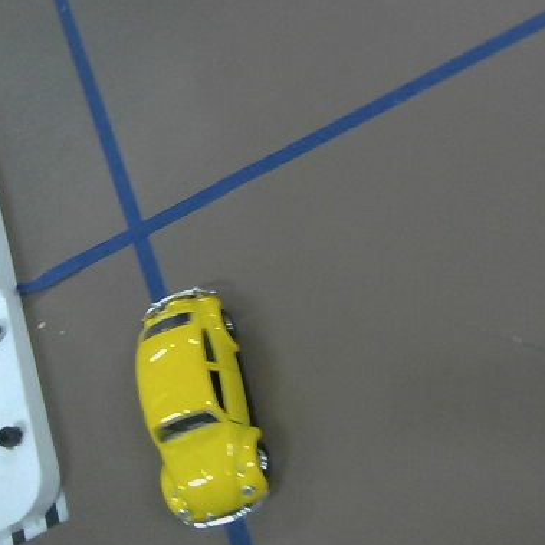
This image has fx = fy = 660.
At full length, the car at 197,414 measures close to 0.106 metres.
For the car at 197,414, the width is 0.045 metres.
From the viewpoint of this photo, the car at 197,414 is 0.289 metres away.
